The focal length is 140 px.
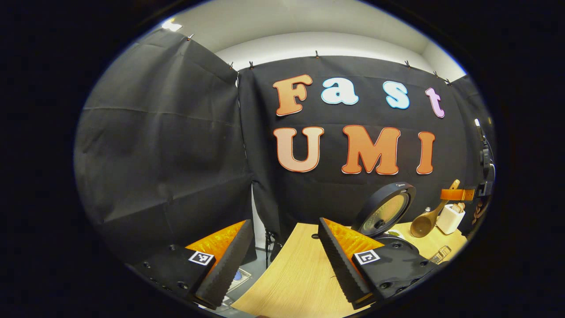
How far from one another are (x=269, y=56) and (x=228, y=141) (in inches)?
35.93

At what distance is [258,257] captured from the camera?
4.049 ft

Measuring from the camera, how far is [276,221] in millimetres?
1146

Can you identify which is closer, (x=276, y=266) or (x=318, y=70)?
(x=276, y=266)

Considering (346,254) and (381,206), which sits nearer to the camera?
(346,254)

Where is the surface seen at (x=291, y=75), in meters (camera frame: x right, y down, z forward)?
(0.061, -0.720, 0.863)

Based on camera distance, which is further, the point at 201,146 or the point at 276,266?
the point at 201,146

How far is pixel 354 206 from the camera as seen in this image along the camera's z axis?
80.4 cm

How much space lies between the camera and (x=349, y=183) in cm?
80.5

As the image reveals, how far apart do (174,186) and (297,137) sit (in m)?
0.768

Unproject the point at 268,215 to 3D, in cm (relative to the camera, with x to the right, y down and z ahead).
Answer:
(-12.1, 52.4, 112.1)

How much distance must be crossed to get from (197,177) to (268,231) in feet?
2.966

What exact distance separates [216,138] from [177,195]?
44.3 cm

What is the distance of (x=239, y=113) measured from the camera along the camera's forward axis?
1.019 m

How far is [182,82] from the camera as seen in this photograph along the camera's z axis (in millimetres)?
462

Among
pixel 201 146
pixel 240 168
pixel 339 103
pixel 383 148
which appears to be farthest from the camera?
pixel 240 168

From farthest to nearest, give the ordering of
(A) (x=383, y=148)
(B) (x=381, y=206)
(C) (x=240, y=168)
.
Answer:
(C) (x=240, y=168) → (A) (x=383, y=148) → (B) (x=381, y=206)

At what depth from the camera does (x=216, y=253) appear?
0.243 ft

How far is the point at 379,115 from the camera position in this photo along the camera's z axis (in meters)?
0.685

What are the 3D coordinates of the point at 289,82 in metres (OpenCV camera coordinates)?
(0.050, -0.640, 0.871)

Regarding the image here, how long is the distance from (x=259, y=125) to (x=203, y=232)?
893mm

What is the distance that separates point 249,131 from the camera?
102.9 cm

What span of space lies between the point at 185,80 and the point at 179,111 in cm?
21.0
